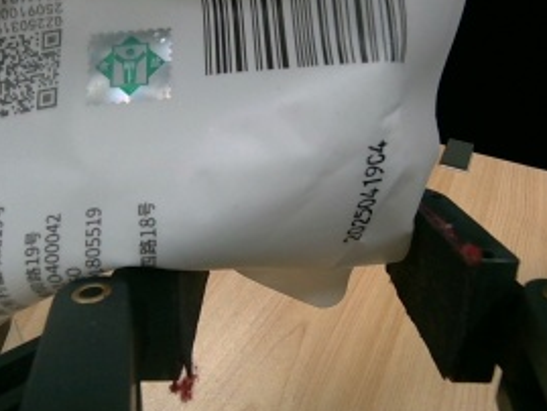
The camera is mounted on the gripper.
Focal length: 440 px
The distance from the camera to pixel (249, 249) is 6.5 cm.
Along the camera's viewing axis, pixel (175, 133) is 6.0 cm out.
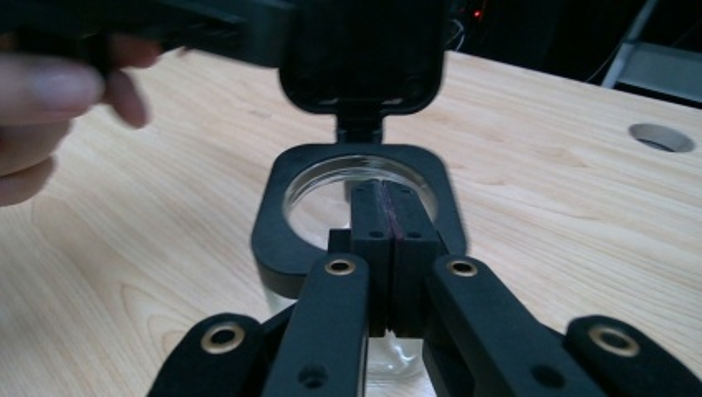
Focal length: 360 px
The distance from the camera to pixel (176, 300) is 19.6 cm.
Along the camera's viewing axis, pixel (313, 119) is 34.4 cm out.
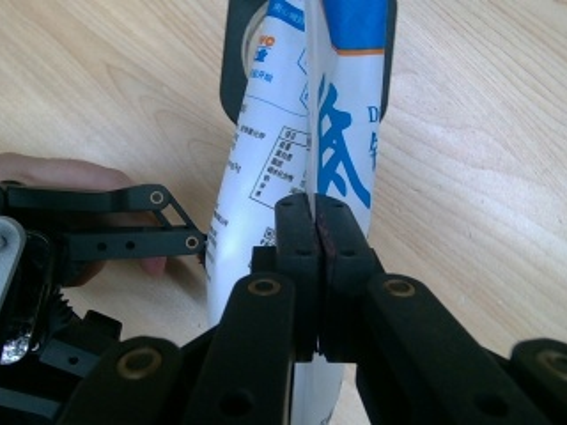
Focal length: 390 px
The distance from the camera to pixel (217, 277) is 13.8 cm.
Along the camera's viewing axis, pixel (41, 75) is 25.6 cm out.
